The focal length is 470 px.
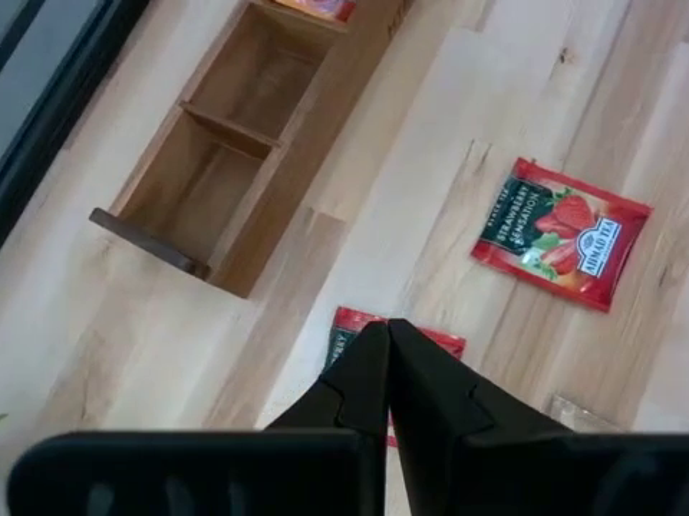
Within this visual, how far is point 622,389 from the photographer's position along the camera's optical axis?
0.231 metres

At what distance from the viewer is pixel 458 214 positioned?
0.887ft

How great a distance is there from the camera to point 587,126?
26.9cm

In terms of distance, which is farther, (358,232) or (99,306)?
(99,306)

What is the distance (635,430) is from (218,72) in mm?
298

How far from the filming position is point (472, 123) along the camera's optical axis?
0.927 feet

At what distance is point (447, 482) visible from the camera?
63 millimetres

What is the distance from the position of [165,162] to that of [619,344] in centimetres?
26.9

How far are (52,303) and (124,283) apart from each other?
54 millimetres

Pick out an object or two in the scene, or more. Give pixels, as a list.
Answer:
- red sachet [352,328]

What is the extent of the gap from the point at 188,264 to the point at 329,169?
0.111 m

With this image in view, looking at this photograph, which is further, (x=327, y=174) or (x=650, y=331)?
(x=327, y=174)

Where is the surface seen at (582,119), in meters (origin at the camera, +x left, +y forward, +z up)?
(-0.139, 0.270, 0.081)

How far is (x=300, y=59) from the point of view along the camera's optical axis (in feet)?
1.013

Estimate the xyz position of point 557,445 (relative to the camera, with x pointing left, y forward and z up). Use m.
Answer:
(-0.017, 0.036, -0.015)

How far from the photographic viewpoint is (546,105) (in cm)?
27.7

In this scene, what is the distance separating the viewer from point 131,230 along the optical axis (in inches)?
9.23
